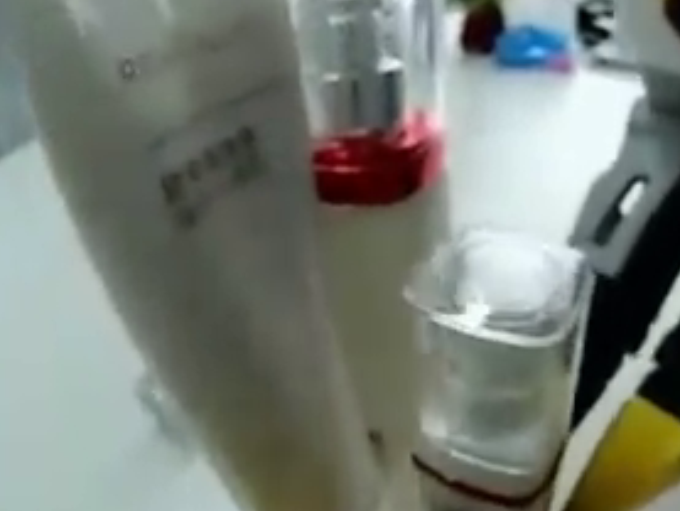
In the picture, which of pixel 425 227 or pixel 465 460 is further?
pixel 425 227

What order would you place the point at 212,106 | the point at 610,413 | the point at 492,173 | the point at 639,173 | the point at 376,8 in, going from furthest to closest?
the point at 492,173 > the point at 610,413 > the point at 639,173 > the point at 376,8 > the point at 212,106

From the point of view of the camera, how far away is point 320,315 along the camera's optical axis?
0.342ft

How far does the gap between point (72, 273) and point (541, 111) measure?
0.52 metres

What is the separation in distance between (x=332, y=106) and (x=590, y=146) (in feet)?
1.41

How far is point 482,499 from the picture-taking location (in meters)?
0.09

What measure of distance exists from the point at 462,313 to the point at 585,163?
401 millimetres

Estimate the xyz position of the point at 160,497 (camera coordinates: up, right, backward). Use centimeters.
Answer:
(-9.5, -8.0, -19.2)

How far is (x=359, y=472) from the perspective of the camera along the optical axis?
0.12 meters

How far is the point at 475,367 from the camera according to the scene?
0.08m

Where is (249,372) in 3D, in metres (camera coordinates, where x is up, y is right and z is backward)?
(-0.020, -0.016, -0.089)

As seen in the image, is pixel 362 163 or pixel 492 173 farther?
pixel 492 173

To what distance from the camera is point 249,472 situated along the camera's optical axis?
0.10 meters

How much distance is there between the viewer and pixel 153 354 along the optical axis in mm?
82

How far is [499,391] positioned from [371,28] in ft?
0.26

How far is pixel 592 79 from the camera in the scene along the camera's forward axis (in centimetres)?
72.1

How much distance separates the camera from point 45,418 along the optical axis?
242 mm

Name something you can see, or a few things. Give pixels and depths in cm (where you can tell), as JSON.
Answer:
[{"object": "white tube", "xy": [187, 170], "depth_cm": 7.3}, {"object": "clear-capped bottle", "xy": [494, 374]}]
